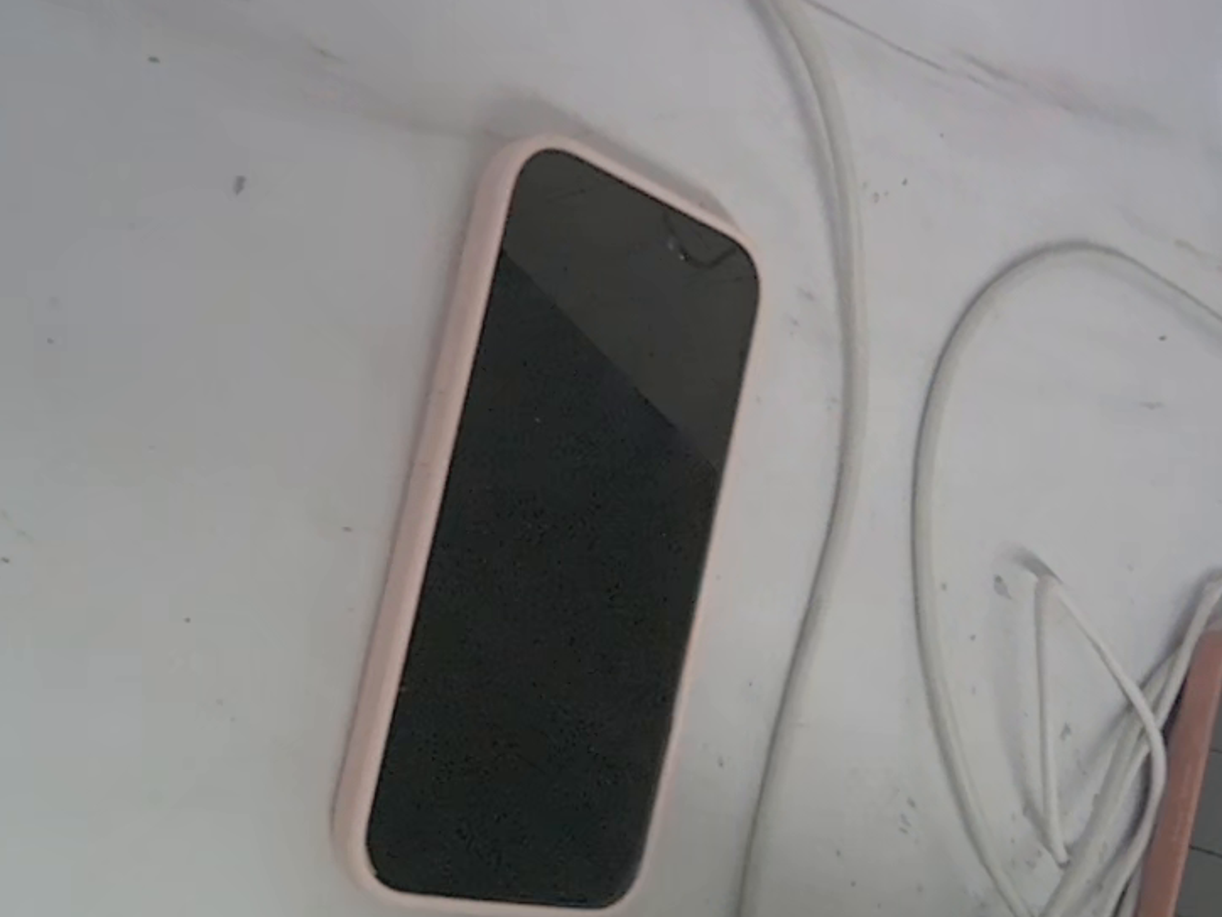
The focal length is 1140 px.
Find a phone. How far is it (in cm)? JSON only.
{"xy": [517, 720], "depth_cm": 24.4}
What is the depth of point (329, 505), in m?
0.225
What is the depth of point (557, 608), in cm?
24.8
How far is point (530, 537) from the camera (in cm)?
24.3
